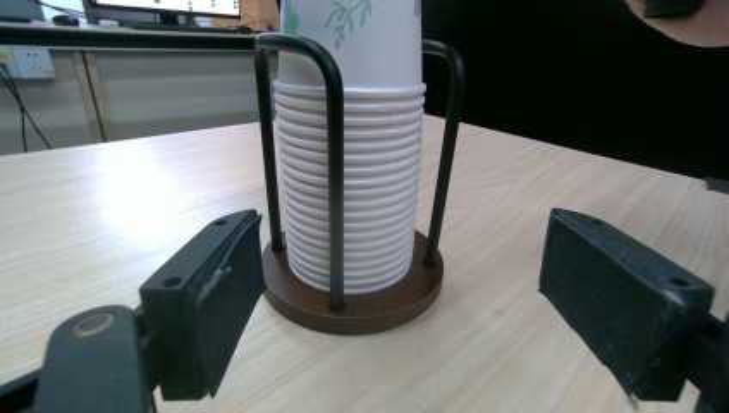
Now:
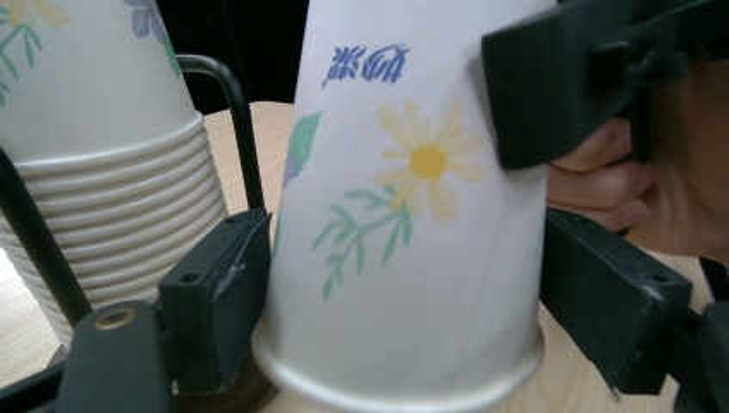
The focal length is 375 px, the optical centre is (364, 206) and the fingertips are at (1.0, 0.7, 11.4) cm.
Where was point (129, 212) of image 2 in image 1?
[381, 137]
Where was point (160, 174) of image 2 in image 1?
[403, 114]
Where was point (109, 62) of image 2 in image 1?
[398, 29]
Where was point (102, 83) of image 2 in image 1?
[391, 42]
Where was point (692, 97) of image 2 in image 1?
out of view
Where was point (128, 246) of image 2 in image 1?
[372, 162]
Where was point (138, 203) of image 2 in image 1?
[388, 132]
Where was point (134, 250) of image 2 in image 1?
[375, 166]
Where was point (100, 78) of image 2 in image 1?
[391, 39]
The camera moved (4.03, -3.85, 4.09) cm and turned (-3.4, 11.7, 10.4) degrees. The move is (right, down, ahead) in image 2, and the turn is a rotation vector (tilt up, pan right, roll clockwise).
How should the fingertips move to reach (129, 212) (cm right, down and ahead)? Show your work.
Match in image 1: (381, 137)
Lens distortion: small
Without the rotation = (381, 137) rotated by (3.4, -11.7, -10.4) degrees = (289, 118)
Parallax in x = 289 − 129 = 160 px
Pixels from centre = 289 − 364 = -75 px
Depth = (focal length × move right − pixels from centre × move ahead) / parallax = (375 × 4.03 − (-75) × 4.09) / 160 = (1511.25 − (-306.75)) / 160 = 1818 / 160 = 11.4 cm
Right of the camera = (x − centre x) × depth / focal length = (129 − 364) × 11.4 / 375 = -7.1 cm
Down from the camera = (y − centre y) × depth / focal length = (212 − 206) × 11.4 / 375 = 0.2 cm
Offset = (right, down, depth) − fingertips = (-7.1, 0.2, 11.4) − (1.0, 0.7, 11.4) = (-8.1, -0.5, 0.0) cm
Between the fingers? no
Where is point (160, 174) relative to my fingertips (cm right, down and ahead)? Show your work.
Match in image 1: (403, 114)
Lens distortion: small
Without the rotation = (403, 114) rotated by (3.4, -11.7, -10.4) degrees = (307, 91)
Parallax in x = 307 − 160 = 147 px
Pixels from centre = 307 − 364 = -57 px
Depth = (focal length × move right − pixels from centre × move ahead) / parallax = (375 × 4.03 − (-57) × 4.09) / 147 = (1511.25 − (-233.13)) / 147 = 1744.38 / 147 = 11.9 cm
Right of the camera = (x − centre x) × depth / focal length = (160 − 364) × 11.9 / 375 = -6.5 cm
Down from the camera = (y − centre y) × depth / focal length = (174 − 206) × 11.9 / 375 = -1.0 cm
Offset = (right, down, depth) − fingertips = (-6.5, -1.0, 11.9) − (1.0, 0.7, 11.4) = (-7.5, -1.7, 0.5) cm
Between the fingers? no
